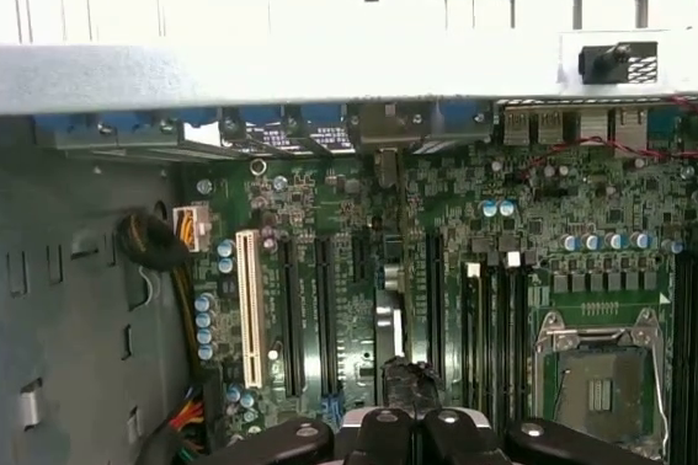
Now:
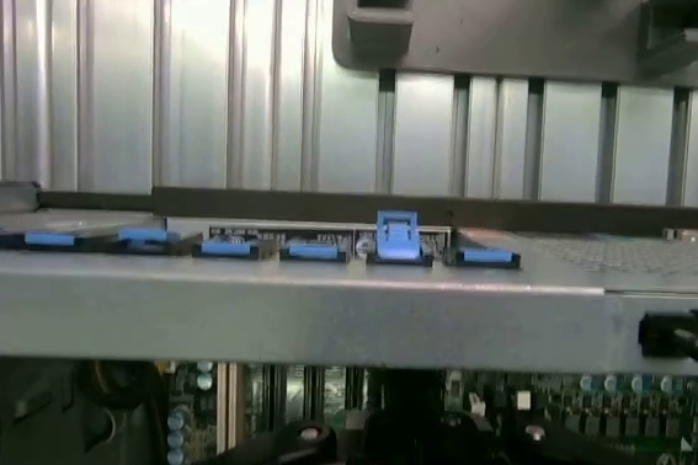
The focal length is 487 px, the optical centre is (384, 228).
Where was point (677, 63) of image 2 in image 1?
out of view
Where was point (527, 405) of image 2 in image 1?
[517, 262]
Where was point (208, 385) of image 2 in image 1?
[229, 269]
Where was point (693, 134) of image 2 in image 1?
[655, 18]
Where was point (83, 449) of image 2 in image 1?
[125, 306]
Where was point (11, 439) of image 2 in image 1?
[70, 270]
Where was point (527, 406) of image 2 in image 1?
[517, 263]
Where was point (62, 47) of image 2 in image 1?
out of view
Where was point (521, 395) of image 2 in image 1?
[511, 255]
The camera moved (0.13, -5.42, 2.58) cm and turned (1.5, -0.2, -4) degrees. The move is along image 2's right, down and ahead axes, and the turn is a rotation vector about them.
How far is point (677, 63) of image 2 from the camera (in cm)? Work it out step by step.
Same point in image 1: out of view, so can't triangulate
Depth ≈ 24.3 cm
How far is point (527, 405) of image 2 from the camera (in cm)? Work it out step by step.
Same point in image 1: (517, 262)
Lens distortion: small
Without the rotation = (517, 262) rotated by (-1.5, 0.2, 4) degrees = (516, 284)
Disparity in y = 284 - 405 = -121 px
Pixels from centre = 284 - 228 = 56 px
Depth = (focal length × move down - pixels from centre × move ahead) / disparity = (487 × (-5.42) - 56 × 2.58) / (-121) = (-2639.54 - 144.48) / (-121) = -2784.02 / (-121) = 23.0 cm
